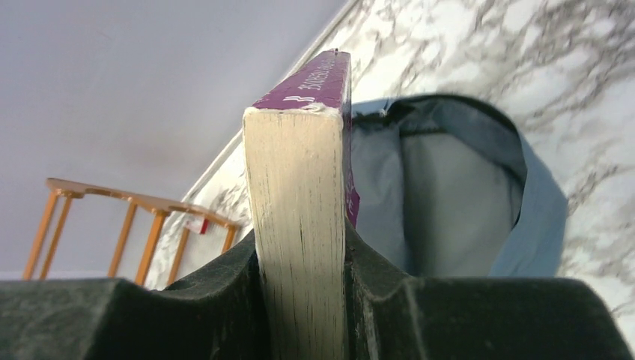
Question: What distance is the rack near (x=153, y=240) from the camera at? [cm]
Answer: 59.0 centimetres

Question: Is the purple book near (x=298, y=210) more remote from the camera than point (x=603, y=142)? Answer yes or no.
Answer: no

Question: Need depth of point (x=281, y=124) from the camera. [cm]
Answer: 7.6 centimetres

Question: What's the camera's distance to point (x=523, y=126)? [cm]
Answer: 41.2 centimetres

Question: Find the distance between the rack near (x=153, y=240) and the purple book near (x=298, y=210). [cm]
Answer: 59.5 centimetres

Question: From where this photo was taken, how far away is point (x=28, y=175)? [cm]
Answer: 61.8 centimetres

